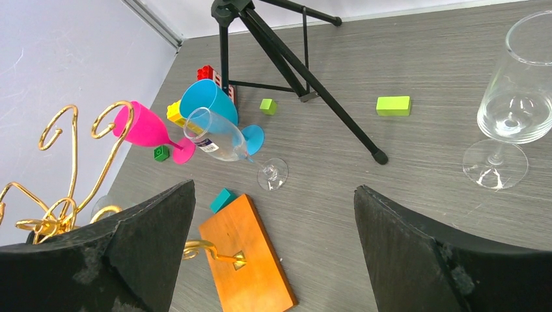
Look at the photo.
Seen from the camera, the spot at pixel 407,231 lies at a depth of 9 cm.
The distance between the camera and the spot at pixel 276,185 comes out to 54 cm.
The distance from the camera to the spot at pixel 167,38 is 94 cm.
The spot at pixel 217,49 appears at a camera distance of 81 cm.
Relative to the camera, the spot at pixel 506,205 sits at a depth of 36 cm.
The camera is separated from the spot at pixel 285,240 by 49 cm.
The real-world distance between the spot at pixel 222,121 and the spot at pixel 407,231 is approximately 33 cm.
